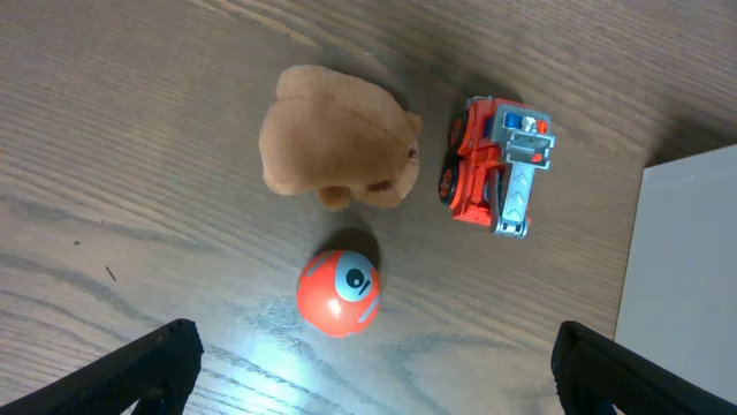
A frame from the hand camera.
The camera is separated from the orange ball near [340, 292] by 234 millimeters.
For the fingertips to be even with the brown plush toy near [340, 150], the arm must advance 138 millimeters.
Only counting the approach direction, the red toy truck near [495, 165] is forward of the fingertip plane by 159 millimeters.
To bring the tool in line with the brown plush toy near [340, 150], nudge it left.
Aligning the TCP with the orange ball near [340, 292] requires a shift to the left.
To reach the red toy truck near [495, 165], the hand has to go right.
